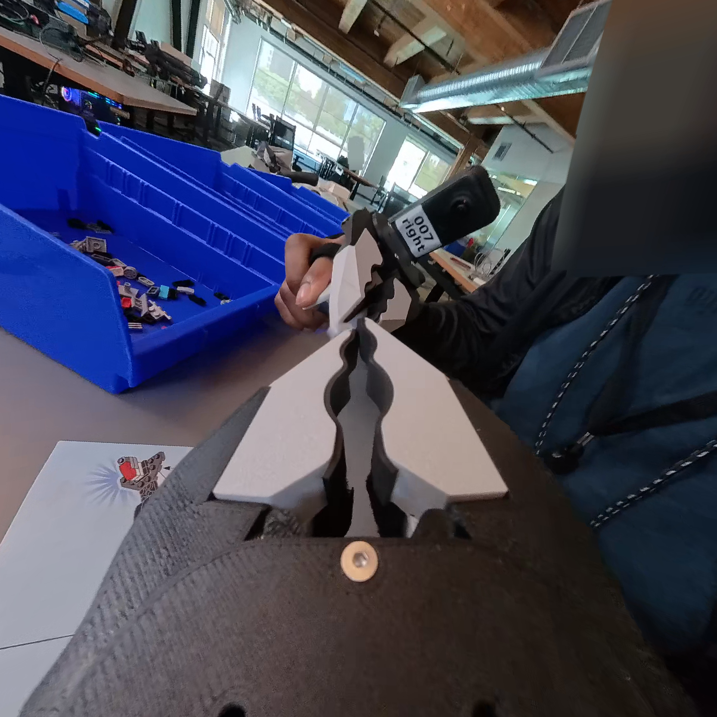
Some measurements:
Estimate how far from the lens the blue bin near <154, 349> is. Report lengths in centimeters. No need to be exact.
Approximately 20 cm
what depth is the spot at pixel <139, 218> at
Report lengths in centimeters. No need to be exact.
Approximately 36 cm
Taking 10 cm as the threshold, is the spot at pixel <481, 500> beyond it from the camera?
No
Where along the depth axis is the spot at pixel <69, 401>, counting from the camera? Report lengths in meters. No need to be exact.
Approximately 0.20 m
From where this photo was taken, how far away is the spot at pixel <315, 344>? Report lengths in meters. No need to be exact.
Approximately 0.39 m
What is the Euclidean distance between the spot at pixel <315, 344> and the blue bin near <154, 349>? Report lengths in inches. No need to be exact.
Approximately 8 in
